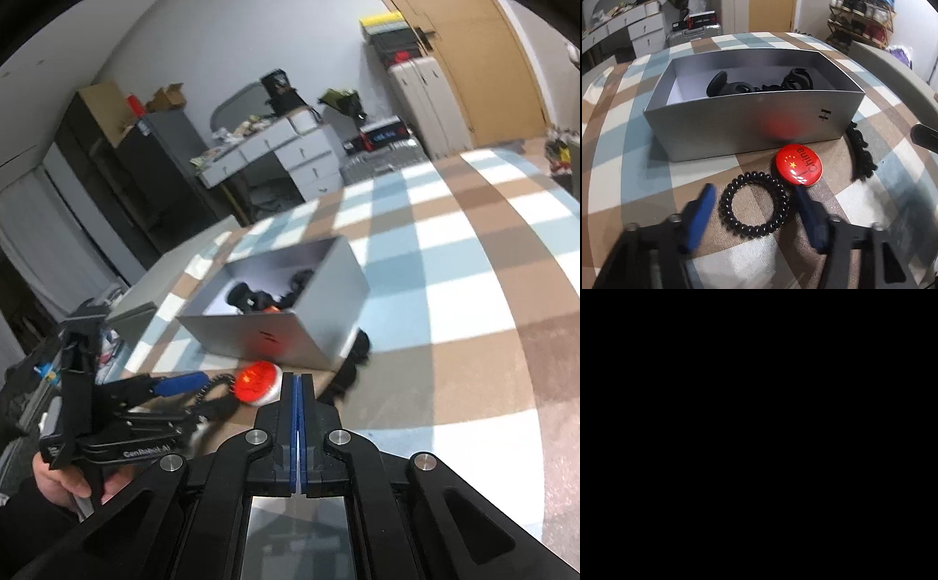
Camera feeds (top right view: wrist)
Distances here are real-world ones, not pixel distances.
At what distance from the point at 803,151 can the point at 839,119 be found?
48 mm

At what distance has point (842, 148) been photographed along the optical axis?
6.26 inches

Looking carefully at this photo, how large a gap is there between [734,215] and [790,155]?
68mm

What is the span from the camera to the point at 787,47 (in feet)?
1.135

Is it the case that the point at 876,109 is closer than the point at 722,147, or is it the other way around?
the point at 722,147

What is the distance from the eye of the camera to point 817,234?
0.222ft

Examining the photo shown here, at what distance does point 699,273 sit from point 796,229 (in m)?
0.082

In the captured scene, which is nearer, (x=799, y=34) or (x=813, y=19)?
(x=799, y=34)

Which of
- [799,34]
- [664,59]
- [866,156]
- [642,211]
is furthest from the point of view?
[799,34]

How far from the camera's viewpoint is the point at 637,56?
1.008 meters

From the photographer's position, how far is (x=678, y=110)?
0.094 metres

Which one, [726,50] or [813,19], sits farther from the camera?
[813,19]

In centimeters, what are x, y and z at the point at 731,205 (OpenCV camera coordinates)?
(-2.2, 4.7, 11.7)

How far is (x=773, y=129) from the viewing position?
0.130 m

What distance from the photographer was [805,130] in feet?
0.463

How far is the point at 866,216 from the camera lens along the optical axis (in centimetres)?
11.2

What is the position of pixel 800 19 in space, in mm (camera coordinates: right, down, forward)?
(623, -1864, 1776)

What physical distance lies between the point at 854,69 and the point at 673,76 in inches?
15.39

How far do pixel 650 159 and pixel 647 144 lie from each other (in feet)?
0.073

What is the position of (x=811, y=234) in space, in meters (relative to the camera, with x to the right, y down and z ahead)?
(0.029, 0.049, 0.074)

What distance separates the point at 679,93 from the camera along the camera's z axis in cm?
16.1

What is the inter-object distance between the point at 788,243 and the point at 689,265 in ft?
0.253

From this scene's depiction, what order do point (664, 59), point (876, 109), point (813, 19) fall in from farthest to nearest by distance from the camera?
point (813, 19) → point (664, 59) → point (876, 109)
